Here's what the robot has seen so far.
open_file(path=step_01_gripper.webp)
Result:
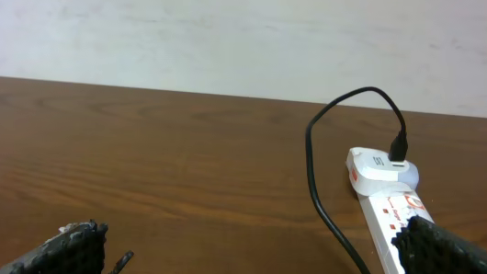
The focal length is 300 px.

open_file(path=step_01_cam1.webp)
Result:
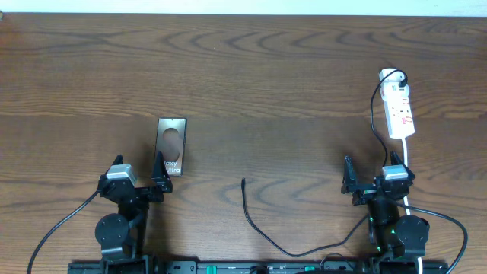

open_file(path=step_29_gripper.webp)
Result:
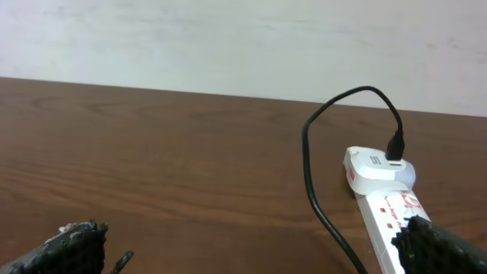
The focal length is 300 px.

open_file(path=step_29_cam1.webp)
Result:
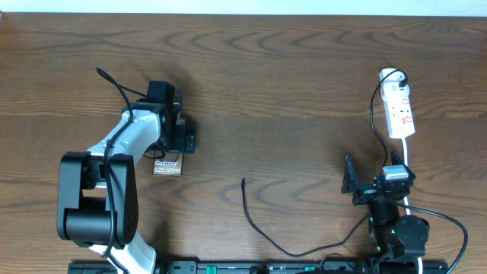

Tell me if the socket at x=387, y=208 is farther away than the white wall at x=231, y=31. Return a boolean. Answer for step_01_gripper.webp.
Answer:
false
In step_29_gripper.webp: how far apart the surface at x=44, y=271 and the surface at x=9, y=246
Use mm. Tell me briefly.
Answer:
Somewhere around 288 mm.
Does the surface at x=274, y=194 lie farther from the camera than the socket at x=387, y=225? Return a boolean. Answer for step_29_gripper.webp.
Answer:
true
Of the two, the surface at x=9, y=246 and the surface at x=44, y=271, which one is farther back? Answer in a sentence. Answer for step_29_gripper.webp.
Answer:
The surface at x=9, y=246 sits farther back.
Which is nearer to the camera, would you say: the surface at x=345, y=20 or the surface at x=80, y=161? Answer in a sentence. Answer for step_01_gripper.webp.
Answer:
It's the surface at x=80, y=161.
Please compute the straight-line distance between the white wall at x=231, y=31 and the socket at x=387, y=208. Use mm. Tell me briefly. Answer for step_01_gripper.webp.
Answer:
404 mm
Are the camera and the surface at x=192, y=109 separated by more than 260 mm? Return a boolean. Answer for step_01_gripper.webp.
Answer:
true
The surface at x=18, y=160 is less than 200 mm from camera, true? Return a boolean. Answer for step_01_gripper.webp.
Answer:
false
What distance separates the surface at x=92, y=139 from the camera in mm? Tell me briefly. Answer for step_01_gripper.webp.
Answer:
Looks like 453 mm.
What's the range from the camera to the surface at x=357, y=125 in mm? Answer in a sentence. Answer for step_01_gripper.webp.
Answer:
It's about 527 mm away.
